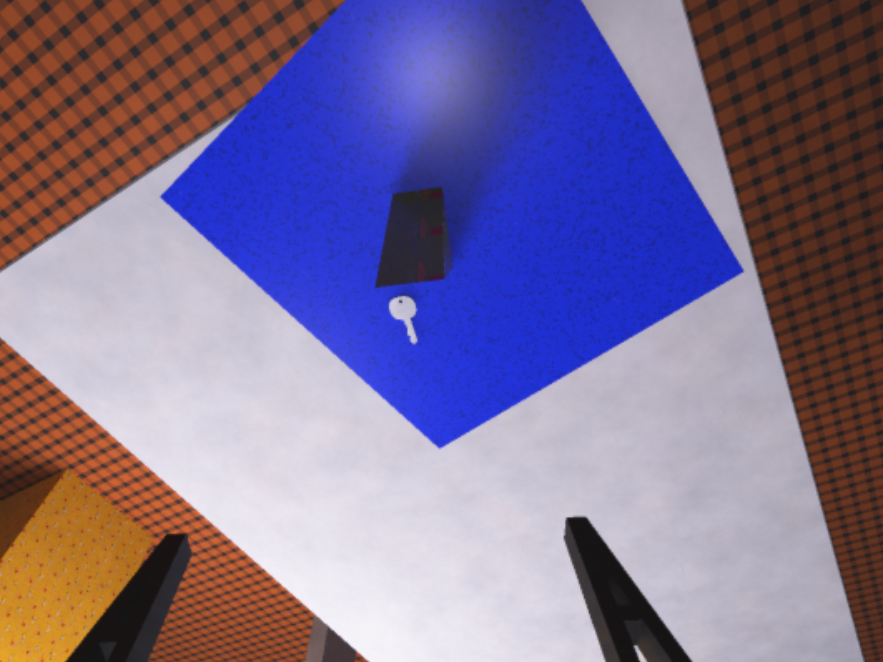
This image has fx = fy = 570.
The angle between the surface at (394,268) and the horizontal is 90°.
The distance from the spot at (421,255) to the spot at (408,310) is 18.3cm.
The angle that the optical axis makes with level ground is 57°.
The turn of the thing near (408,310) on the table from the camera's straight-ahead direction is 13°.
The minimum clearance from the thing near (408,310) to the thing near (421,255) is 2.3cm.
